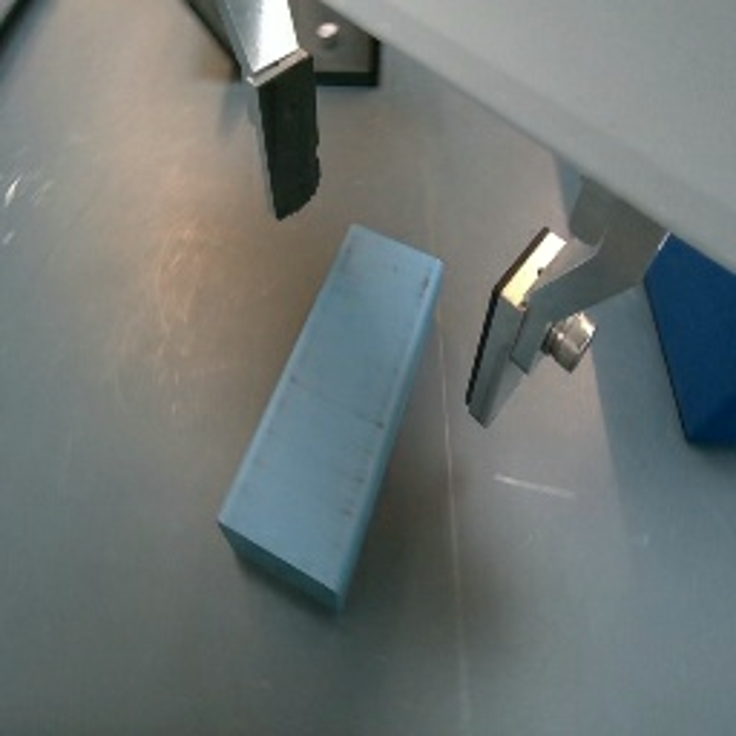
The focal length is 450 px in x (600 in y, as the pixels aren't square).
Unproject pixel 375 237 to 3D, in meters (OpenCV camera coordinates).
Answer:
(0.006, -0.039, 0.177)

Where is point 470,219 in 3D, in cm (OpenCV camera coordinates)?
(5.4, -5.4, 21.9)

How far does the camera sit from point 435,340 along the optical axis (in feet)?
0.622

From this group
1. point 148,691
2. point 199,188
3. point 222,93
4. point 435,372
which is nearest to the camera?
point 148,691

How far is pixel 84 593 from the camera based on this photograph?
14.6cm

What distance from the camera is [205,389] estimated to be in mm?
177

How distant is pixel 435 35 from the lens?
0.072 m

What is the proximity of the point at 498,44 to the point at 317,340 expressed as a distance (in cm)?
10.2

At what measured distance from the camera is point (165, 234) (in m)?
0.210

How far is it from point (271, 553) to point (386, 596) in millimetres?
43

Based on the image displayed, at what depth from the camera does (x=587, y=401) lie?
0.179 metres

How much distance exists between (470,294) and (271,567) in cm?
12.0

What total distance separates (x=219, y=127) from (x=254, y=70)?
4.03 inches

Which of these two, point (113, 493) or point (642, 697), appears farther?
point (113, 493)

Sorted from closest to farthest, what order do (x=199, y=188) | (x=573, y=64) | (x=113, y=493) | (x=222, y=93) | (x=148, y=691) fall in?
(x=573, y=64) → (x=148, y=691) → (x=113, y=493) → (x=199, y=188) → (x=222, y=93)

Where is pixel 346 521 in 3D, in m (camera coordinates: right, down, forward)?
(-0.004, 0.034, 0.131)

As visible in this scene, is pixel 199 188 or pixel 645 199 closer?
pixel 645 199

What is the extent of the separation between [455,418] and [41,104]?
0.849 ft

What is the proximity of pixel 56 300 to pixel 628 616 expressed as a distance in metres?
0.241

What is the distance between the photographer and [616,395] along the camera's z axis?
181 millimetres

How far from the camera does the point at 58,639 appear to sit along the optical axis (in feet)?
0.460

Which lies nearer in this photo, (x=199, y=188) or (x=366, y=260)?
(x=366, y=260)

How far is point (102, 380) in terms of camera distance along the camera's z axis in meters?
0.178
